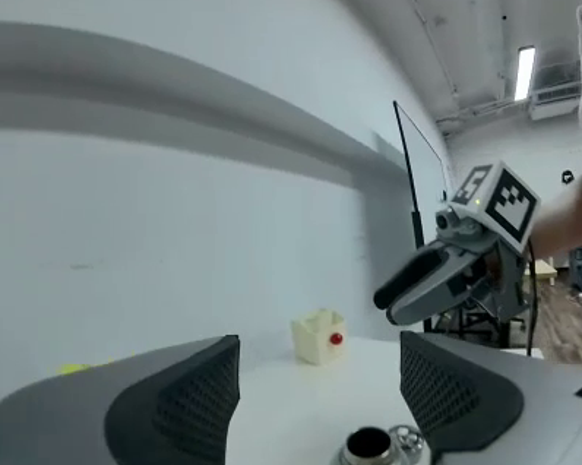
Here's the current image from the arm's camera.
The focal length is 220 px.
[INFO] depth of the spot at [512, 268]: 142 millimeters
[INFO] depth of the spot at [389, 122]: 1265 millimeters
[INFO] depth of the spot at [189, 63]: 415 millimeters
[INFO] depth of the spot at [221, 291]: 586 millimeters
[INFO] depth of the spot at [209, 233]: 585 millimeters
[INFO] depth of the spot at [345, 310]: 943 millimeters
